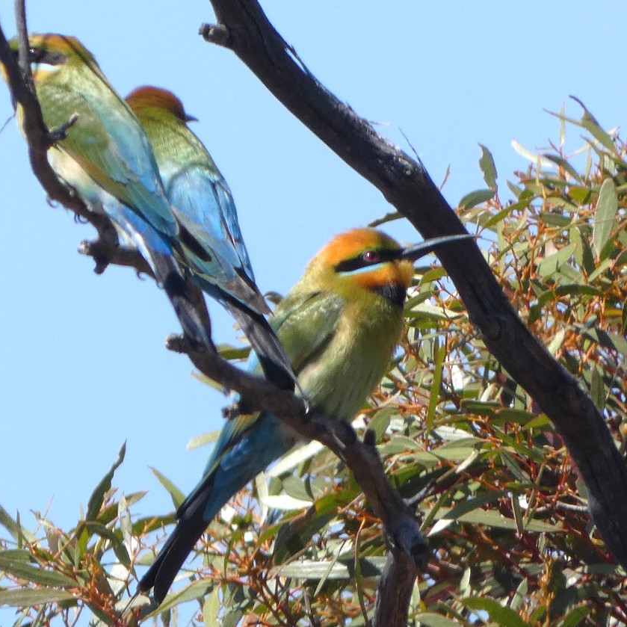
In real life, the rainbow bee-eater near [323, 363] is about 0.200 m long.
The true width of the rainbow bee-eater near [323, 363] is 0.052 m.
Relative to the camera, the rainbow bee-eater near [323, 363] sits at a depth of 0.699 m.
